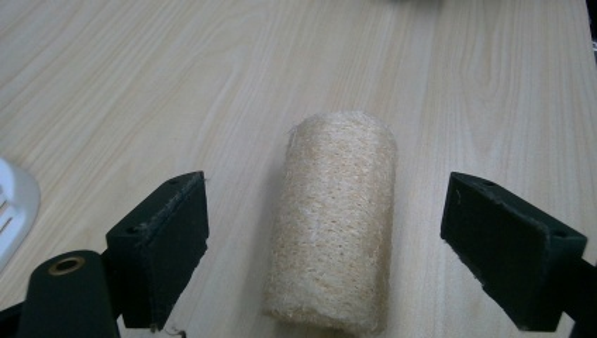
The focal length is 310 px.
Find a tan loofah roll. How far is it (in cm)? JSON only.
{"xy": [325, 288], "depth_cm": 9.6}
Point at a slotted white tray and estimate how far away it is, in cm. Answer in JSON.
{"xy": [19, 189], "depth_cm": 15.1}
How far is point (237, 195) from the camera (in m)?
0.16
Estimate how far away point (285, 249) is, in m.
0.11
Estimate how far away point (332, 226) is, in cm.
10.5
